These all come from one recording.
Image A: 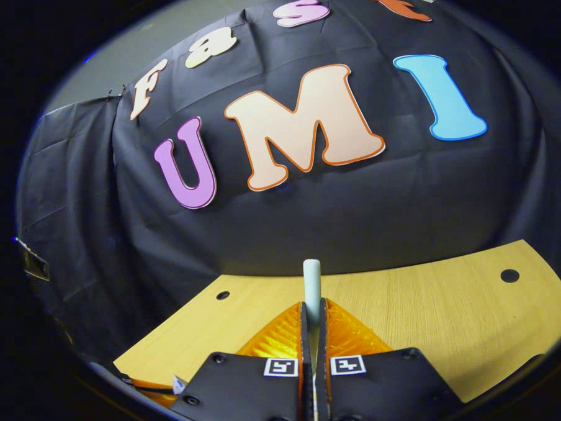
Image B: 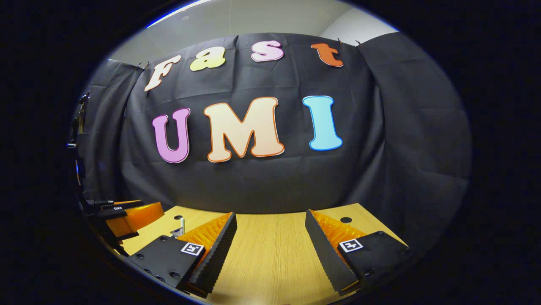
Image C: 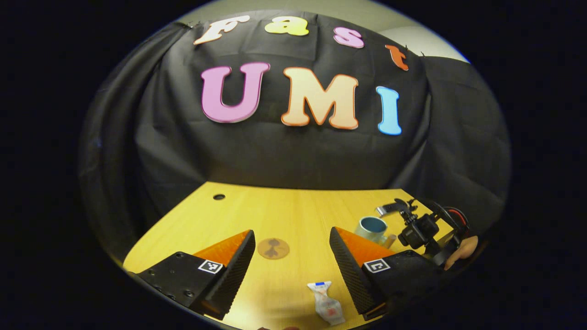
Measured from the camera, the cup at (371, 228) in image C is 0.32 m away.
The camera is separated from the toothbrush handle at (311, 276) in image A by 0.13 m.
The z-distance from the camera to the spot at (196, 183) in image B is 0.63 m.
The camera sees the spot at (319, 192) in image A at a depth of 0.50 m.
